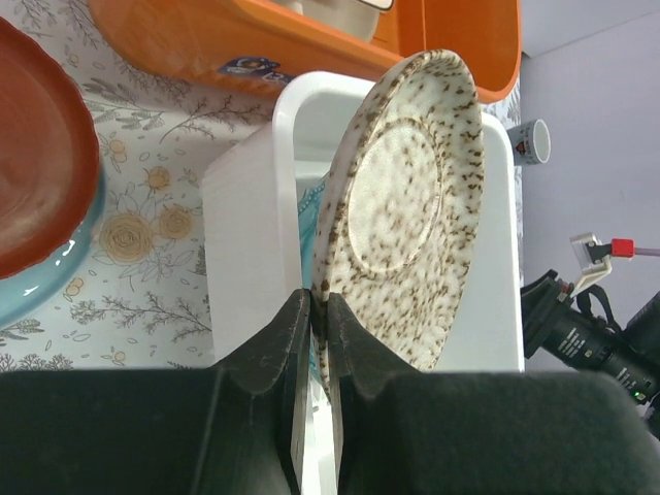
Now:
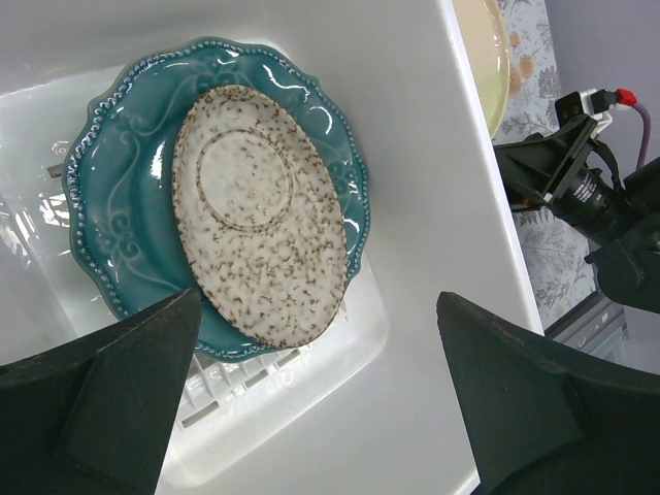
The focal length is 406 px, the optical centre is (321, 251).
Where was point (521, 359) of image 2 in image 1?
on the gripper
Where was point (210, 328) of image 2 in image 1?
hidden
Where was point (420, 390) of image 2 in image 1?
hidden
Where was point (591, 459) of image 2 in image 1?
on the gripper
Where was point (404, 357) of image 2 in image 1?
hidden
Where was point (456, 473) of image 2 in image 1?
out of view
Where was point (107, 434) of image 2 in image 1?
on the gripper
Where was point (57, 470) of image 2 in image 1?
on the gripper
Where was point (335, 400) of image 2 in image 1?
hidden
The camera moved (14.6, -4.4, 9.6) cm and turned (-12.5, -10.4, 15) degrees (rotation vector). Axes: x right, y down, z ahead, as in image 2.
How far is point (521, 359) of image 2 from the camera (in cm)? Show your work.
In image 1: it moves with the camera, so can't triangulate
Depth by eye ≈ 8.7 cm
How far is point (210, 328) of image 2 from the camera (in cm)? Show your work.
In image 1: hidden, so can't triangulate
Depth by eye ≈ 25.4 cm
